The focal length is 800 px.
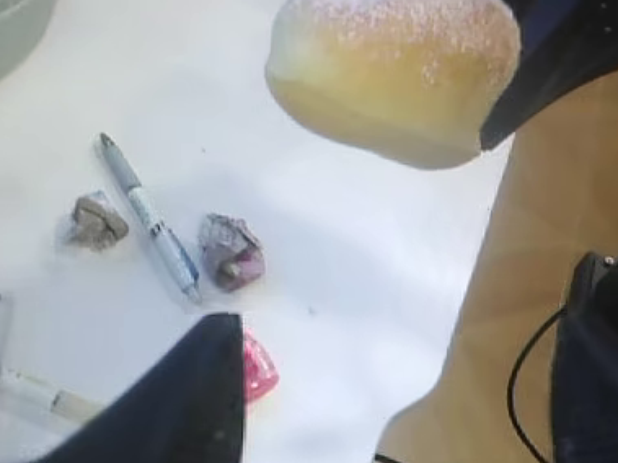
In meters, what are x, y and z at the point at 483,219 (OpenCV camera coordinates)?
(0.144, -0.010, 0.652)

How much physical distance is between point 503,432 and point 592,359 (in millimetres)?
1427

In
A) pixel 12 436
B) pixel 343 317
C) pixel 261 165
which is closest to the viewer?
pixel 12 436

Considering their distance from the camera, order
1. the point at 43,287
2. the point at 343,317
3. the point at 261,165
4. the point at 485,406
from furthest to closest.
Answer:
the point at 485,406 → the point at 261,165 → the point at 343,317 → the point at 43,287

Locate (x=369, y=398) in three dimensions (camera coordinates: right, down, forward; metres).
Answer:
(0.039, 0.106, 0.523)

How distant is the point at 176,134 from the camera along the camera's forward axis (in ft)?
2.001

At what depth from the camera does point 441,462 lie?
1.376 metres

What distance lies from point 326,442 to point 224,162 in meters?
0.222

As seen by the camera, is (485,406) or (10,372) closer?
(10,372)

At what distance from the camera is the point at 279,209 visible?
1.954 ft

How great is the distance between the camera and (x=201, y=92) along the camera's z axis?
64.5 centimetres

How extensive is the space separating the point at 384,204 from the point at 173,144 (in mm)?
167

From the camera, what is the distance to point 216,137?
620 millimetres

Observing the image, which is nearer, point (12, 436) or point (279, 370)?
point (12, 436)

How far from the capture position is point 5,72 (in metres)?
0.587

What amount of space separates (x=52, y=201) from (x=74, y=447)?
480mm

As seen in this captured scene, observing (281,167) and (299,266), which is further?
(281,167)

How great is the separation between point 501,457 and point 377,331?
0.964m

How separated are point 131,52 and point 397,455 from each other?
926 mm

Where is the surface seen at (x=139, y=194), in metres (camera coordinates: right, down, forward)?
(-0.114, -0.025, 0.556)

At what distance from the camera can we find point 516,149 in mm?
1960

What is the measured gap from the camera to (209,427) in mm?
102

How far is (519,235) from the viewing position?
177.3 centimetres
